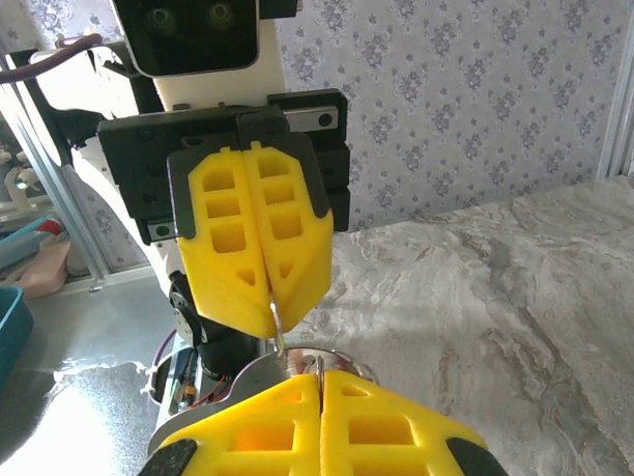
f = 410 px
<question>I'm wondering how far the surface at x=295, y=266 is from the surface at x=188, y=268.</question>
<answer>3.4 cm.</answer>
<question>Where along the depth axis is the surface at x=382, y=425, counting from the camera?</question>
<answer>7.2 cm.</answer>
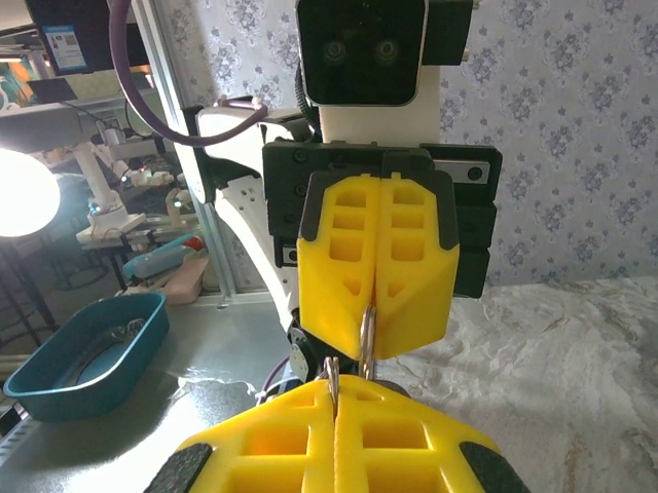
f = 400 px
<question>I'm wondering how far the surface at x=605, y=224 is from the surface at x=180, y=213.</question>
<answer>106.0 cm.</answer>
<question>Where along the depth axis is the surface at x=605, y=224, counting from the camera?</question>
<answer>67.8 cm.</answer>
